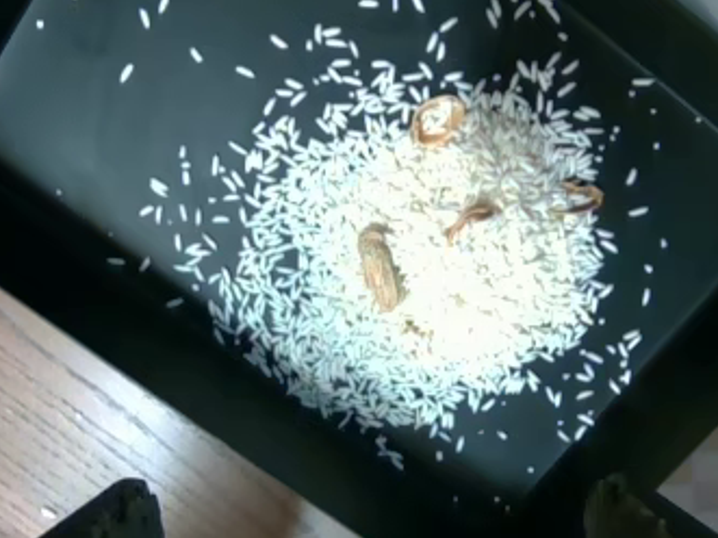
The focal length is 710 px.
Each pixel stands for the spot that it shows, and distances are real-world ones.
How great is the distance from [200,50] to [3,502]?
0.198m

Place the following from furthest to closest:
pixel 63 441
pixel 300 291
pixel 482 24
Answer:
1. pixel 63 441
2. pixel 300 291
3. pixel 482 24

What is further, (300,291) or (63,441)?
(63,441)

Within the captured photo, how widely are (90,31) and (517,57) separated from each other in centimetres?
14.3

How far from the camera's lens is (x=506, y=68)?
231mm

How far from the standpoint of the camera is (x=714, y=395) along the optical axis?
0.736 feet

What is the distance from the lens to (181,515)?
0.284 m

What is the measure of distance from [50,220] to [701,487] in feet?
0.854

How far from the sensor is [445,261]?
0.243 metres

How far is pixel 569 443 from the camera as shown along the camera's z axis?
0.263 m

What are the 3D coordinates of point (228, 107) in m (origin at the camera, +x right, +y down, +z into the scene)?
(-0.044, -0.055, 0.240)

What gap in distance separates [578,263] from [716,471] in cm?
9.9

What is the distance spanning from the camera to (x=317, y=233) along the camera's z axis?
0.247 m

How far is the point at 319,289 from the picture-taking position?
0.827ft

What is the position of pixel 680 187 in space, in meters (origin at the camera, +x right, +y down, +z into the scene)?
(0.109, -0.028, 0.237)

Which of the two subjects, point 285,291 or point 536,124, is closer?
point 536,124

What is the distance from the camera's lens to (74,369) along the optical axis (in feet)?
0.890

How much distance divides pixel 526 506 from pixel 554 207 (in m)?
0.115

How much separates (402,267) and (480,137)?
5.1cm

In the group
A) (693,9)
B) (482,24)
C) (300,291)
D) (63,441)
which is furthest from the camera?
(63,441)

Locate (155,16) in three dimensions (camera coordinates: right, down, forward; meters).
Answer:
(-0.068, -0.084, 0.235)

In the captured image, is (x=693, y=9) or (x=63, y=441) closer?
(x=693, y=9)

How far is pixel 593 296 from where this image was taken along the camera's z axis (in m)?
0.247
